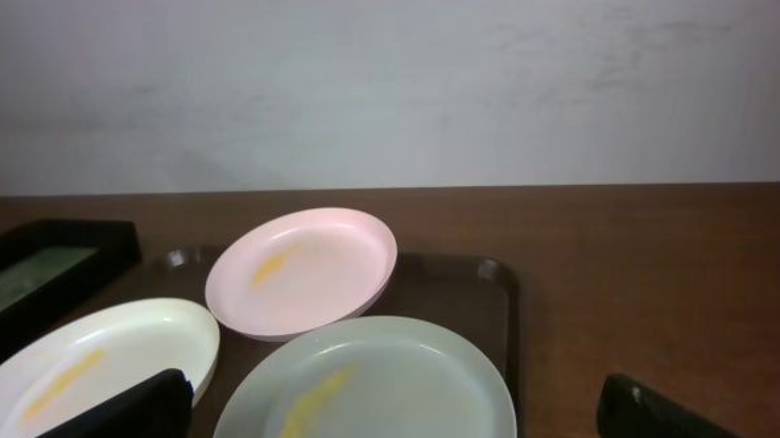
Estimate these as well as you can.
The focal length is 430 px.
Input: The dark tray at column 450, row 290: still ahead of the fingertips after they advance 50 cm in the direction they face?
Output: No
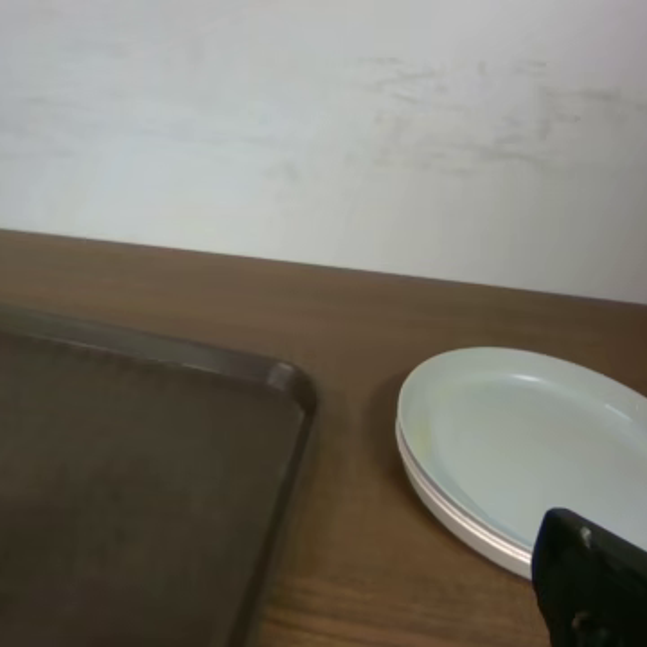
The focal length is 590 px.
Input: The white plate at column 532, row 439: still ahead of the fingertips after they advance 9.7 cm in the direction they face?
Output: Yes
